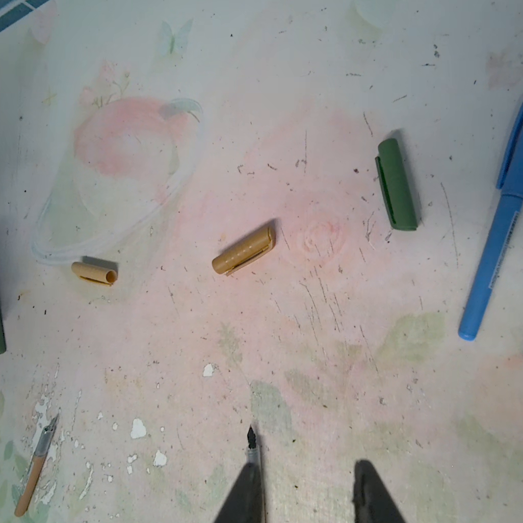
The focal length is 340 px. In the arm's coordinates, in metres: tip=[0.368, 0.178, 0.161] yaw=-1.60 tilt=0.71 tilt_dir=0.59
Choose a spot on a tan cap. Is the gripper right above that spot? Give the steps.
Tan cap: pixel (243, 251)
Where the gripper would land: (399, 385)
Offset right in the image ≈ -0.113 m
Offset up in the image ≈ 0.090 m
Image right, in the arm's axes = (cos(yaw), sin(yaw)) = (cos(-1.60), sin(-1.60)) = (-0.029, -1.000)
Image up, in the arm's axes = (-sin(yaw), cos(yaw)) = (1.000, -0.029)
Move = offset right × image right + offset up × image up = -0.113 × (-0.029, -1.000) + 0.090 × (1.000, -0.029) = (0.093, 0.110) m
Target = tip + move = (0.368, 0.178) + (0.093, 0.110) = (0.461, 0.288) m
Distance to move = √(0.093² + 0.110²) = 0.144 m
Lined up (within 0.02 m)? 0.144 ≥ 0.02, so no
